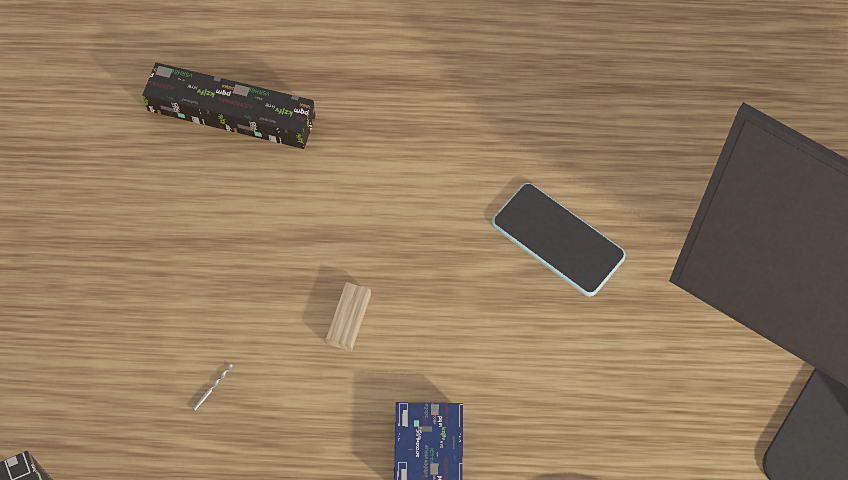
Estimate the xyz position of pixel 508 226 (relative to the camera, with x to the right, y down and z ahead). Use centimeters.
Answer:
(9.5, -1.5, 159.3)

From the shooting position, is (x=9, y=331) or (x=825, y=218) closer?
(x=825, y=218)

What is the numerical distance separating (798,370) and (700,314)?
120 millimetres

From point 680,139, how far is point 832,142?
6.94 inches

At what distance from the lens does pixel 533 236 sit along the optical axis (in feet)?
5.210

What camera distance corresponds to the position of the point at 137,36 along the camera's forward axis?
170.7cm

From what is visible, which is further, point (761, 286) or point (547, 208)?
point (547, 208)

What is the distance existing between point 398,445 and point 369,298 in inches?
7.10

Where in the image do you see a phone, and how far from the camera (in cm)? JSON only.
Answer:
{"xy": [558, 239], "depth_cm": 158.7}

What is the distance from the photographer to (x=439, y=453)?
146.1 centimetres

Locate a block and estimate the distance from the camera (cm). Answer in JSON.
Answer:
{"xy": [348, 316], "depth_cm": 153.7}

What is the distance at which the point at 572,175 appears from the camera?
1.629 meters

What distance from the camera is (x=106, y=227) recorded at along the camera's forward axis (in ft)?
5.252

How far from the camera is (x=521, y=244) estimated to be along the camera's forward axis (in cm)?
158.4

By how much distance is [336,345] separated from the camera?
153.7 centimetres

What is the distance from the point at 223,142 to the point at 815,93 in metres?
0.698

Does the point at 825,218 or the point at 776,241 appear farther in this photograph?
the point at 776,241

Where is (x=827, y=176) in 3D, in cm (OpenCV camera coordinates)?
(31.9, -5.0, 112.1)

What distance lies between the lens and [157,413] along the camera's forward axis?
4.953ft
